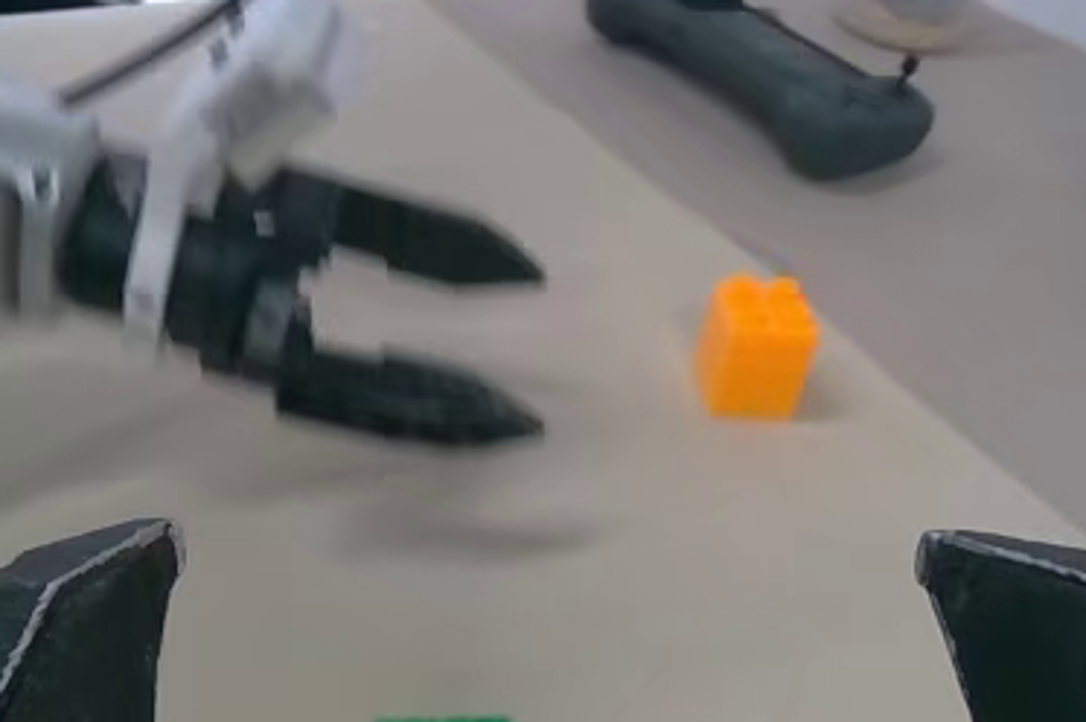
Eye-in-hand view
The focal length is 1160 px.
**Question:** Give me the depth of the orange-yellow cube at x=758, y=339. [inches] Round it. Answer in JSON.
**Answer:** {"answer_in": 15}

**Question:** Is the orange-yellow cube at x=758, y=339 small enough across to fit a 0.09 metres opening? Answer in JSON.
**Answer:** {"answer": true}

